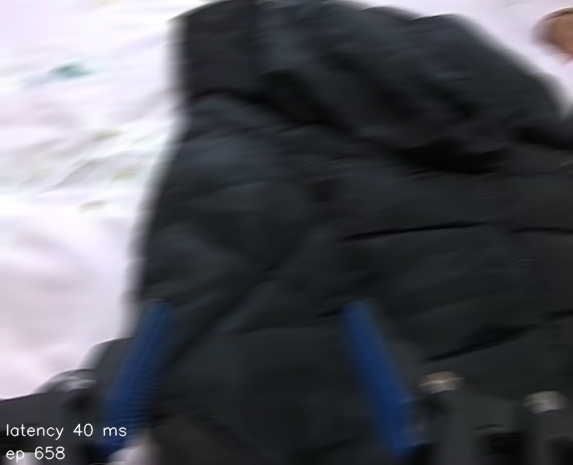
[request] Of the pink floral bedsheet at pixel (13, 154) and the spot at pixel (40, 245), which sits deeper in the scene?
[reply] pink floral bedsheet at pixel (13, 154)
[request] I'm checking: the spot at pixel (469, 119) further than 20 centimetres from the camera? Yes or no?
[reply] Yes.
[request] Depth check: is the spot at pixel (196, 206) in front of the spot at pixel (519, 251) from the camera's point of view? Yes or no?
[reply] Yes.
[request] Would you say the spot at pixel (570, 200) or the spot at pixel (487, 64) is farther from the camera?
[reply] spot at pixel (487, 64)
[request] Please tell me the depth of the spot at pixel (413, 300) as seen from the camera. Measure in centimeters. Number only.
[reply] 21.0
